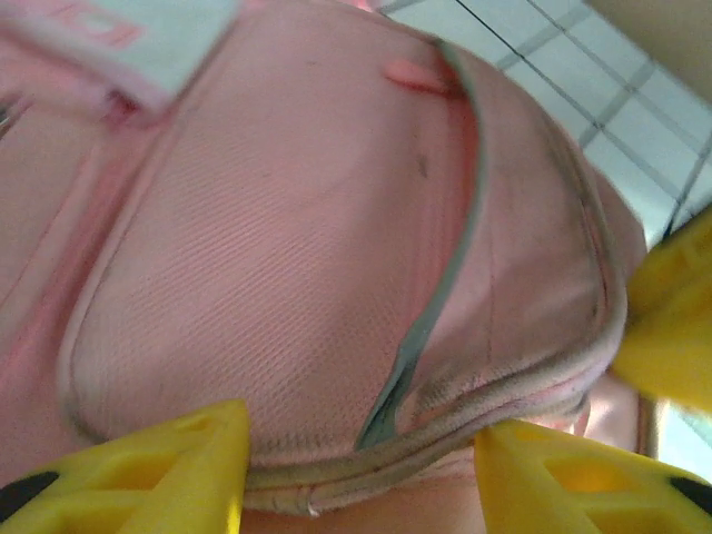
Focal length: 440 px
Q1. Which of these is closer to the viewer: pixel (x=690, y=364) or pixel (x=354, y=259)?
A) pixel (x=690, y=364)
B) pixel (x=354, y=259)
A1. A)

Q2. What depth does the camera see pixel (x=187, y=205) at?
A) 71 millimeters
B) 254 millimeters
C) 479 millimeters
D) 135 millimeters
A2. D)

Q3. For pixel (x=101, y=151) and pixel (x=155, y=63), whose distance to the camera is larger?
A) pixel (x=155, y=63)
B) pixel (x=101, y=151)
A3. A)

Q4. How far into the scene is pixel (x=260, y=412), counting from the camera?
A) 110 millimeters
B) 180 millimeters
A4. A)

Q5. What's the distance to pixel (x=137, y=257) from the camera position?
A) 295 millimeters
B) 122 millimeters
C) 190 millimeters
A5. B)

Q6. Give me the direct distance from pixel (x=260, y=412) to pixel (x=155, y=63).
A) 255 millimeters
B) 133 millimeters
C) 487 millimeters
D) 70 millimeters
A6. B)

